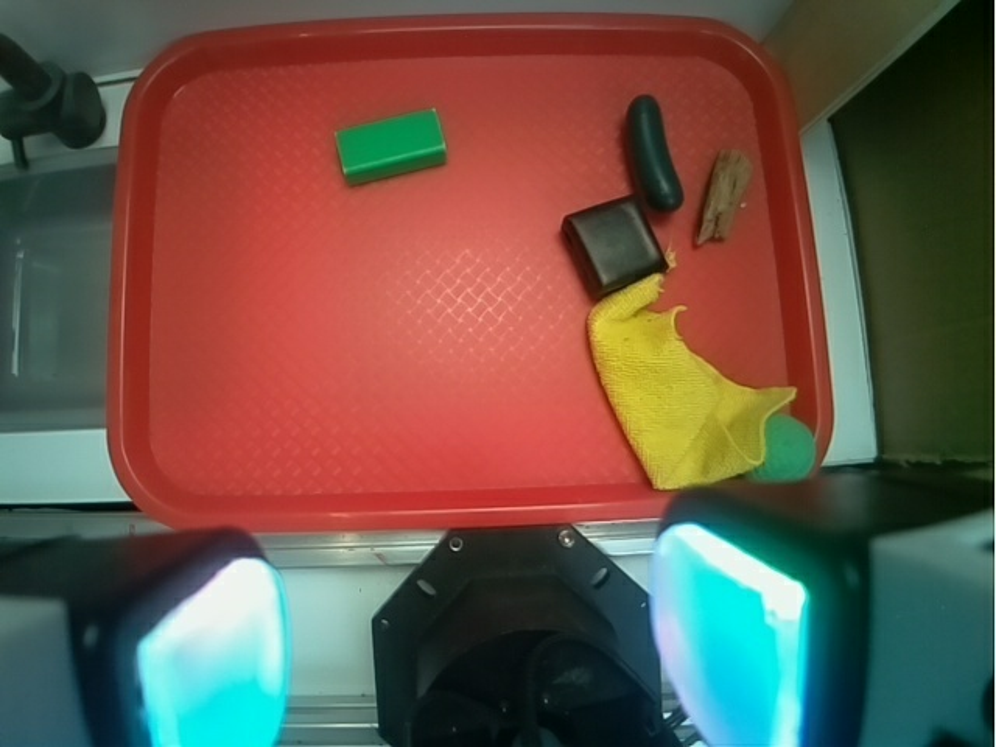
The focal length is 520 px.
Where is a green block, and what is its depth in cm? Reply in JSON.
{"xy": [391, 147], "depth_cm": 29.7}
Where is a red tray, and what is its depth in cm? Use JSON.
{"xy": [148, 312], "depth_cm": 29.6}
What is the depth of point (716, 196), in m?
0.298
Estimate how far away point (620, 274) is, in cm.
28.5
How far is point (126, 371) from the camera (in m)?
0.282
